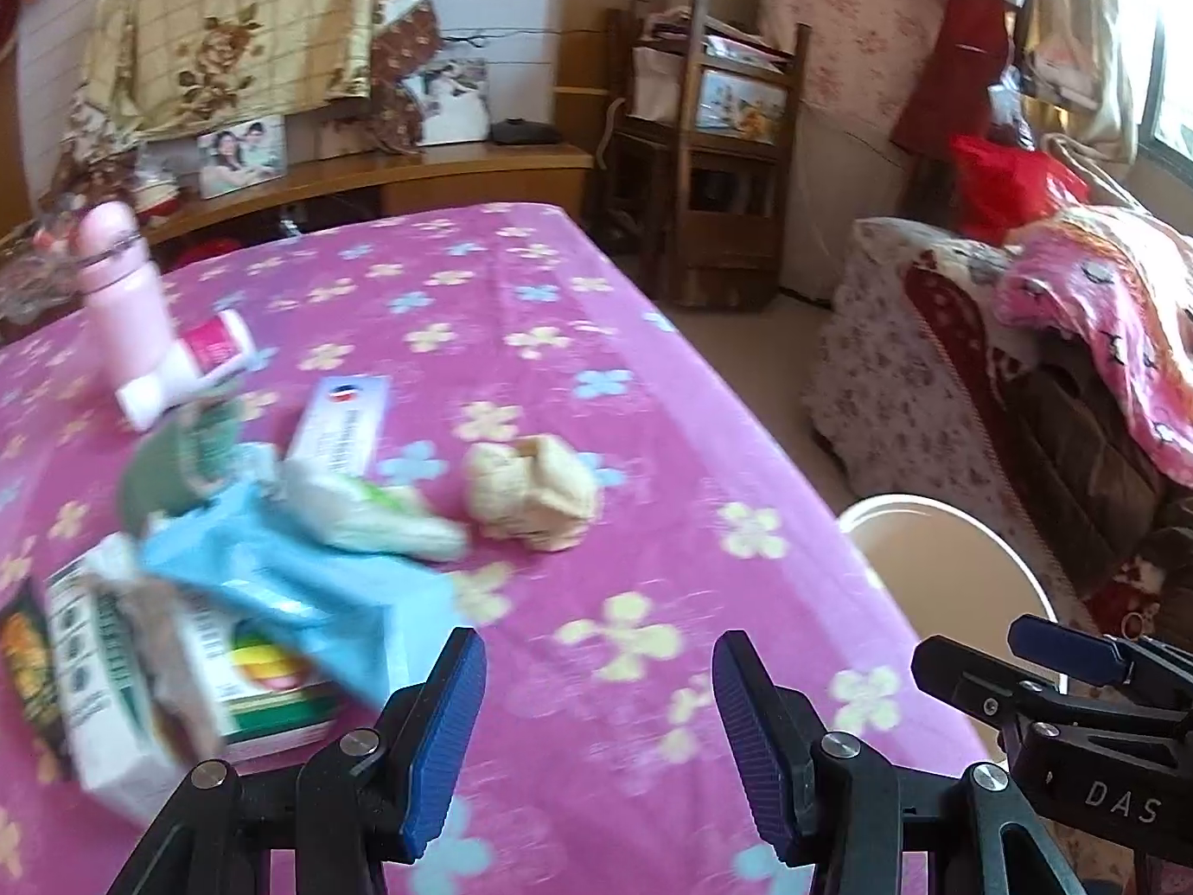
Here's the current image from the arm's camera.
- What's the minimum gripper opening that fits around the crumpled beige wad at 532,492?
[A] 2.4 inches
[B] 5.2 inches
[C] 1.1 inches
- A
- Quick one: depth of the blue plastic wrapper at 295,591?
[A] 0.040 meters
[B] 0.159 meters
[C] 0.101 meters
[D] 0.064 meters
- B
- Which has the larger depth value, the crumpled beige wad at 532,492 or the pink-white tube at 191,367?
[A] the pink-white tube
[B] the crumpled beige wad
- A
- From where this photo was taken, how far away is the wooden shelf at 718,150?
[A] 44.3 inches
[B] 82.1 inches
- A
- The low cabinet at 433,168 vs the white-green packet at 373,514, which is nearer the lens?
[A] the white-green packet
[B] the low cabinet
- A
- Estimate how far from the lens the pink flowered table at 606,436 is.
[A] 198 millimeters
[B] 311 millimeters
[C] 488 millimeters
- B
